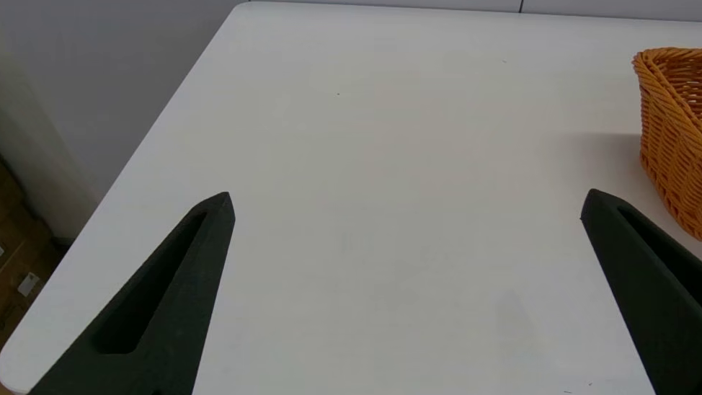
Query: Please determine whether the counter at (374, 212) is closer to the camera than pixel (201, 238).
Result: No
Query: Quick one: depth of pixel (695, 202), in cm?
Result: About 33.8 centimetres
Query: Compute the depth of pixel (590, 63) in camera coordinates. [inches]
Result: About 22.8 inches
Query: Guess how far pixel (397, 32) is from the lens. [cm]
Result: About 63.2 centimetres
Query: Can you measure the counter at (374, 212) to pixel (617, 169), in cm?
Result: About 24.1 centimetres
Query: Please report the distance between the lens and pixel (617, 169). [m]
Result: About 0.427 metres
